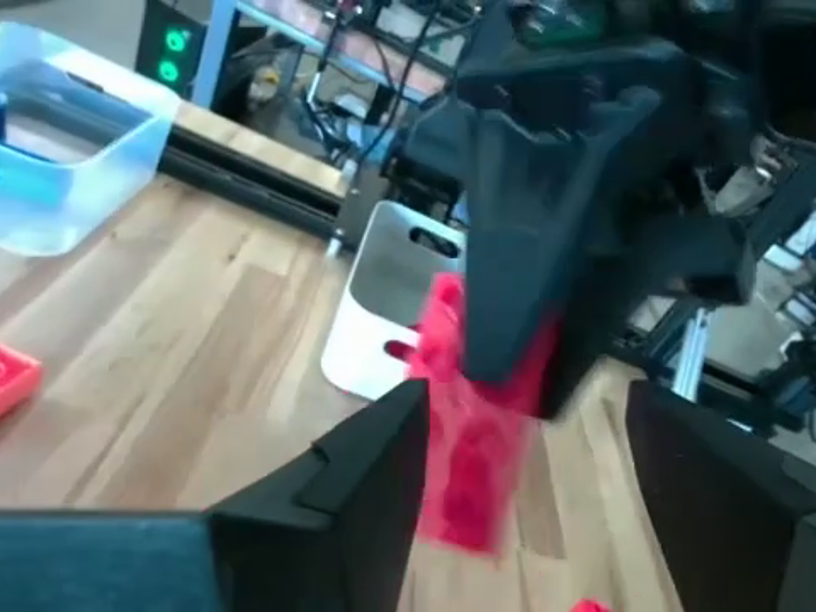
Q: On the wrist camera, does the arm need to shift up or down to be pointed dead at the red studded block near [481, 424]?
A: Down
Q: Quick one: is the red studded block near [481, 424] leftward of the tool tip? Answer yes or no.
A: Yes
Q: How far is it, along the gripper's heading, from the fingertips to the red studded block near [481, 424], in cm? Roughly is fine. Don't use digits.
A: Two centimetres
